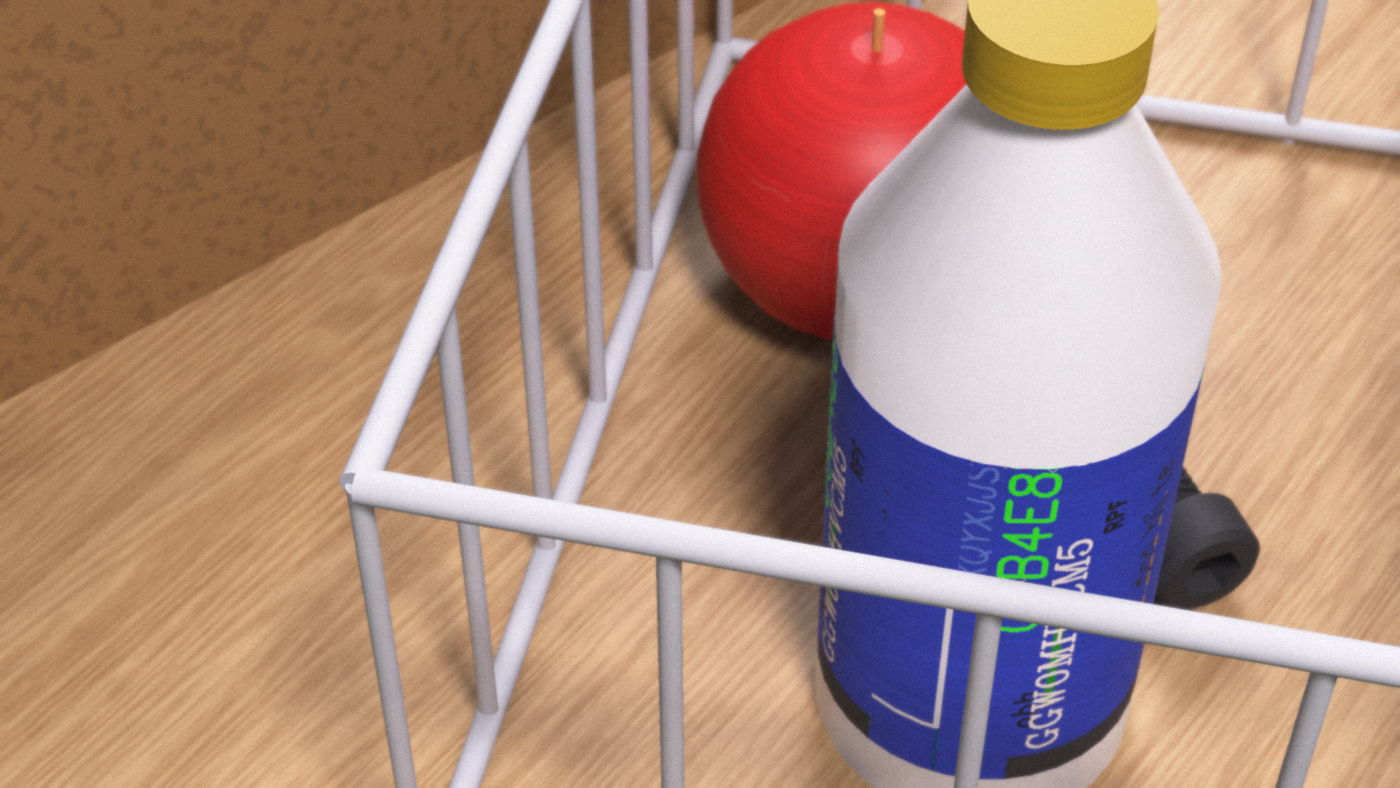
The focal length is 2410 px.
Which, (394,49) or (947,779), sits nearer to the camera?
(947,779)

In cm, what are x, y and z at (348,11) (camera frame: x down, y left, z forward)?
(-9.1, 8.3, 57.2)

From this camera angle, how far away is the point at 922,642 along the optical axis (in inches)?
17.84

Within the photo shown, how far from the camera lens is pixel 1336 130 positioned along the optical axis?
2.057 ft

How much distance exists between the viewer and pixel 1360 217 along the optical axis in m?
0.614

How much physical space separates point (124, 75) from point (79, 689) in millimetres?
136

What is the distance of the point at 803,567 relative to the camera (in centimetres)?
36.9

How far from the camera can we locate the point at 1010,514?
420 millimetres

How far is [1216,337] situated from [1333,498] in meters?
0.055

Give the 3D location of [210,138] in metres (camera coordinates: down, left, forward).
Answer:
(-0.060, 0.115, 0.566)

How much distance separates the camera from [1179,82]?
0.651 metres

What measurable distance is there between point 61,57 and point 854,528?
8.18 inches

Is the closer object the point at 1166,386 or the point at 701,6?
the point at 1166,386

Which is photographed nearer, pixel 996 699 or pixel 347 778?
pixel 996 699

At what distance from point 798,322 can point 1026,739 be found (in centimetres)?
12.9

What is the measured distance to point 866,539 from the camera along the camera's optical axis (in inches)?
17.56

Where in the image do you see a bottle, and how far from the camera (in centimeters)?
(1012, 396), 39.9 centimeters

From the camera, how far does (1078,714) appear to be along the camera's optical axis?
47.0cm
